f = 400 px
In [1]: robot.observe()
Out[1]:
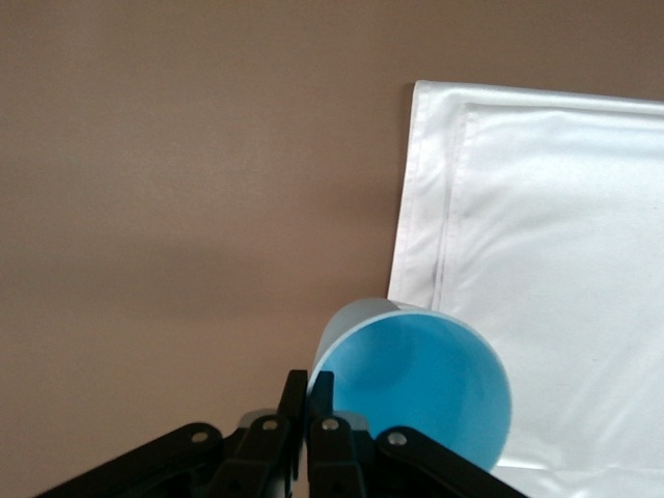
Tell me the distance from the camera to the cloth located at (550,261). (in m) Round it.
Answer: 0.38 m
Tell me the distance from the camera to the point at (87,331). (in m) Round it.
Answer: 0.38 m
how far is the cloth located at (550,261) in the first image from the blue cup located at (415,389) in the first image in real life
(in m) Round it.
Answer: 0.24 m
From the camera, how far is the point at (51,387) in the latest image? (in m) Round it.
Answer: 0.39 m
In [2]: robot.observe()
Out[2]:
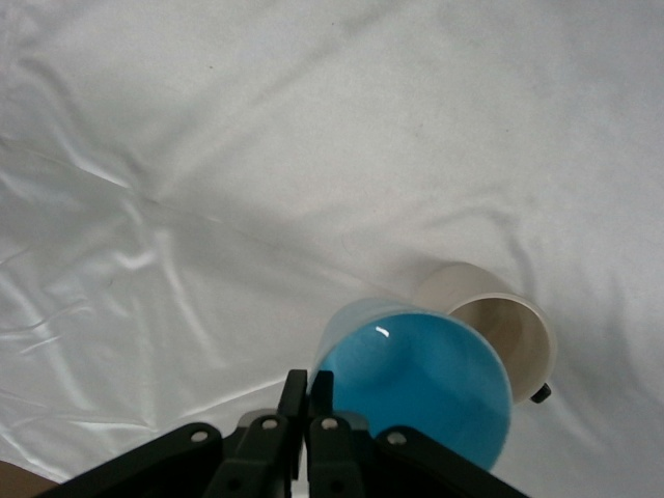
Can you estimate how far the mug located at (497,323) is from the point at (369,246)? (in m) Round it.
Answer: 0.13 m
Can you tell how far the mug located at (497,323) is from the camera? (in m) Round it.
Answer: 0.35 m
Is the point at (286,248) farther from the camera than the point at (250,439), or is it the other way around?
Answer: the point at (286,248)
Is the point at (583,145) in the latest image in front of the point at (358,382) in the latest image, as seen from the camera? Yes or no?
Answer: no
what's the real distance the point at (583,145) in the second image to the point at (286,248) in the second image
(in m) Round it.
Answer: 0.26 m
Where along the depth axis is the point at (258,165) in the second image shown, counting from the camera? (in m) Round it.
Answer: 0.34 m
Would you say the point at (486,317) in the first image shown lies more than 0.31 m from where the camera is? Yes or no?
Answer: yes
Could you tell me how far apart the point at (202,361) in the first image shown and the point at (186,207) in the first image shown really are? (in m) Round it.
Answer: 0.15 m
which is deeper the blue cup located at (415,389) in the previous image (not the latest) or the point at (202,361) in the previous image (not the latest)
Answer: the point at (202,361) in the previous image (not the latest)
